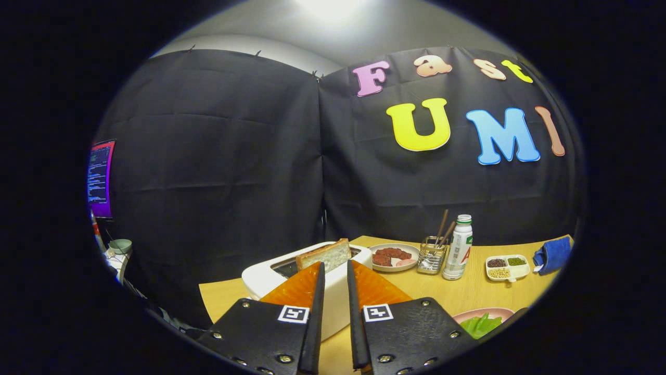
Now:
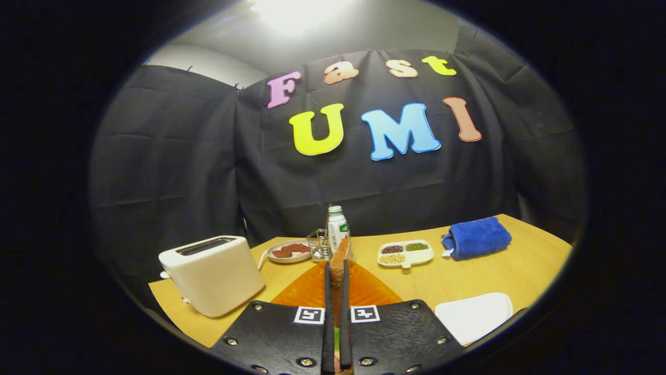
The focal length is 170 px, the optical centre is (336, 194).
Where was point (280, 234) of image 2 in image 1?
[368, 233]
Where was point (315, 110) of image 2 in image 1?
[415, 103]
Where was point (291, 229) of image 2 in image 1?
[383, 230]
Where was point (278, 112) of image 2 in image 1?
[370, 101]
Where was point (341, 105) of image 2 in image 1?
[444, 100]
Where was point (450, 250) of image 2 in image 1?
[540, 266]
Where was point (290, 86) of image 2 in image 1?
[380, 75]
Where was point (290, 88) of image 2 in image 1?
[381, 78]
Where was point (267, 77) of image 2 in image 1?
[348, 66]
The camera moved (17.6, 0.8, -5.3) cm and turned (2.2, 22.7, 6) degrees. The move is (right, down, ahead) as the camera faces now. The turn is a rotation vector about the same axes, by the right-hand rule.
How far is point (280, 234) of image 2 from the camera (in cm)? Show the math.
Match in image 1: (368, 233)
Lens distortion: too large to triangulate
Depth by eye ≈ 95.5 cm
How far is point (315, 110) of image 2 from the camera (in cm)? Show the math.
Match in image 1: (415, 103)
Lens distortion: too large to triangulate
Depth by eye ≈ 86.1 cm
